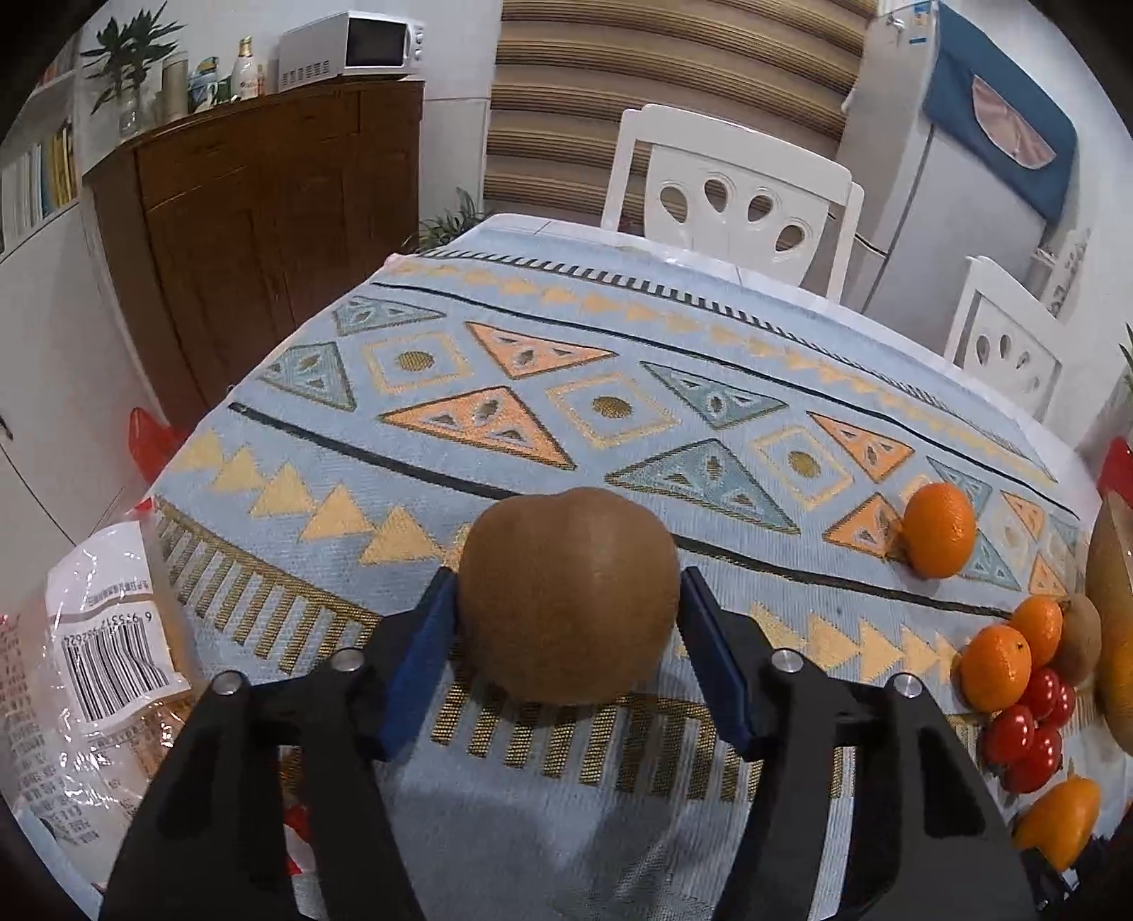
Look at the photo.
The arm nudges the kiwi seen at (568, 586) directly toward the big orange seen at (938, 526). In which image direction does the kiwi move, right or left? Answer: right
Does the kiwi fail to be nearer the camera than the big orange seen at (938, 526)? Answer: no
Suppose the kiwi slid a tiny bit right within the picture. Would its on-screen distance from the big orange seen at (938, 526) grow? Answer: no
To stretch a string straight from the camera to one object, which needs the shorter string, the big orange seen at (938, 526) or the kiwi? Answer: the kiwi
